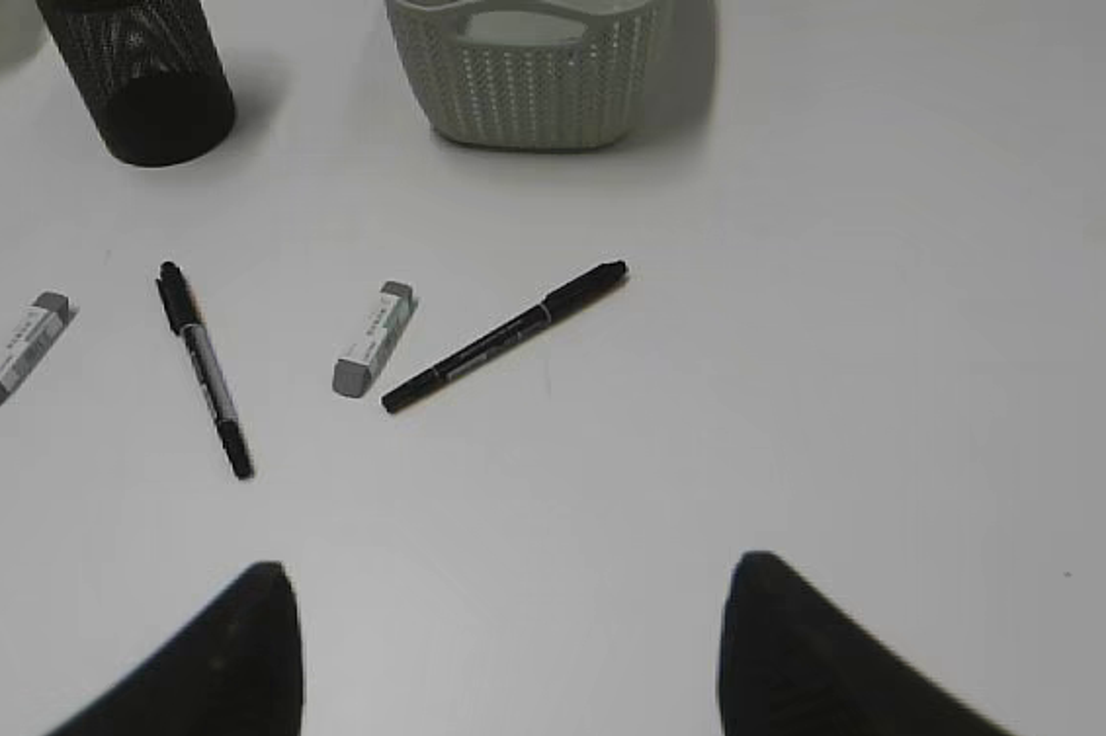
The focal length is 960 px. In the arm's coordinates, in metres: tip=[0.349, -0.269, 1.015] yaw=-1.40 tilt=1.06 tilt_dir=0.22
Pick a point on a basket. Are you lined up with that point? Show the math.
Basket: at (505, 73)
Where the gripper would land if lowered vertically: below the image
Error right in the image ≈ -0.012 m
Error up in the image ≈ 0.372 m
Image right, in the arm's axes = (cos(yaw), sin(yaw)) = (cos(-1.40), sin(-1.40)) = (0.170, -0.985)
Image up, in the arm's axes = (-sin(yaw), cos(yaw)) = (0.985, 0.170)
Move = error right × image right + error up × image up = -0.012 × (0.170, -0.985) + 0.372 × (0.985, 0.170) = (0.364, 0.075) m
Target = tip + move = (0.349, -0.269) + (0.364, 0.075) = (0.713, -0.194) m
Distance to move = √(0.364² + 0.075²) = 0.372 m
Lined up (within 0.02 m)? 0.372 ≥ 0.02, so no
